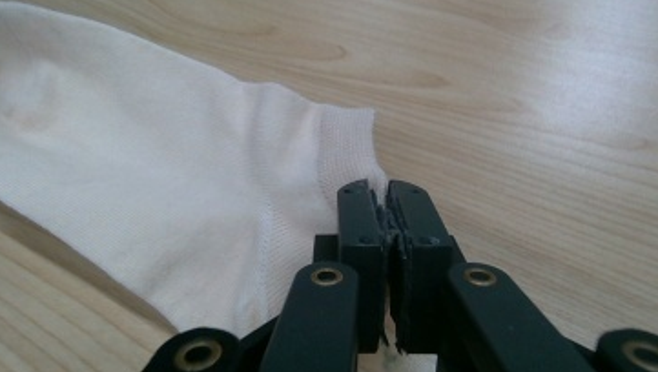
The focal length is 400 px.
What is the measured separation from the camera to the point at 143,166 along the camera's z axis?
14.4cm

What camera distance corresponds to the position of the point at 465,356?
6.4 centimetres

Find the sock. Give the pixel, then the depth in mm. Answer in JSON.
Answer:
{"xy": [144, 185], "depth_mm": 137}

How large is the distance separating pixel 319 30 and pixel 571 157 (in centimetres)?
13.2

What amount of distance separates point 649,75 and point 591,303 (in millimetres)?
118

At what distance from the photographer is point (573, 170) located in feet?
0.476

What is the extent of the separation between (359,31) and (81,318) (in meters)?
0.169

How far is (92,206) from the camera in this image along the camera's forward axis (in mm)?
130

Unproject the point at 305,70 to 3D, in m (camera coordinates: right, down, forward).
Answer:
(-0.011, -0.054, 0.188)

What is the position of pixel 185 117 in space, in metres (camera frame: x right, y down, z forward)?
(-0.053, -0.025, 0.150)

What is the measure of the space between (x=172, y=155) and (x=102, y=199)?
1.03 inches

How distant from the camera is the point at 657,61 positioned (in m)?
0.174

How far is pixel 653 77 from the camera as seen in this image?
16.8 centimetres

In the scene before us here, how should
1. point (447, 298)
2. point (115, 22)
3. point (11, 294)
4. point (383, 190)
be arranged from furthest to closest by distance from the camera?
1. point (115, 22)
2. point (11, 294)
3. point (383, 190)
4. point (447, 298)

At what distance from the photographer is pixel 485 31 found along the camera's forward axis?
0.194m

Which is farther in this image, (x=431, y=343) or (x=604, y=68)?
(x=604, y=68)

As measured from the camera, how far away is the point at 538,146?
0.152 m

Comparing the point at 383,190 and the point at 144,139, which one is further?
the point at 144,139
